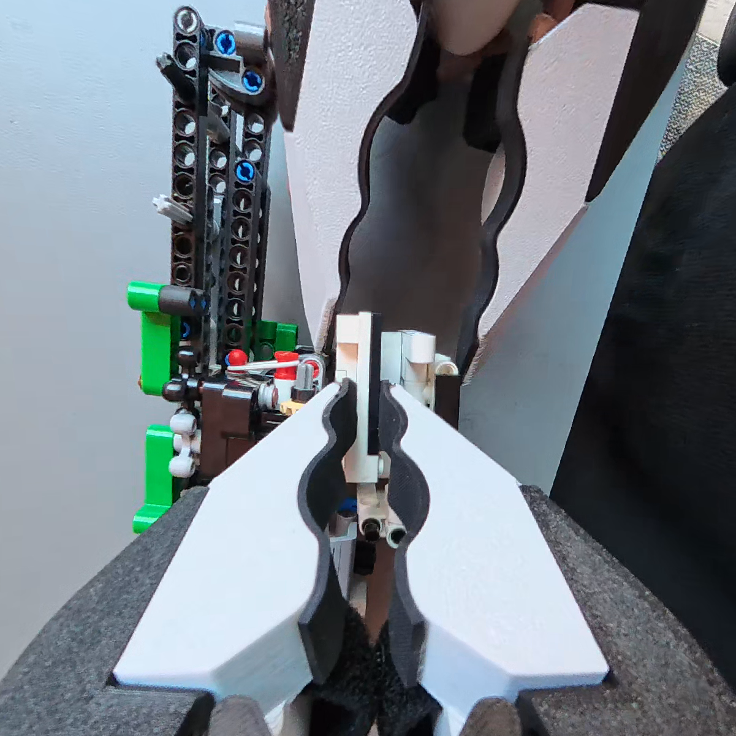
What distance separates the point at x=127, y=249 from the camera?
21.0 centimeters
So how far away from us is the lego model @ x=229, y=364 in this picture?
15.5 centimeters
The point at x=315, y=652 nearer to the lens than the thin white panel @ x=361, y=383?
yes
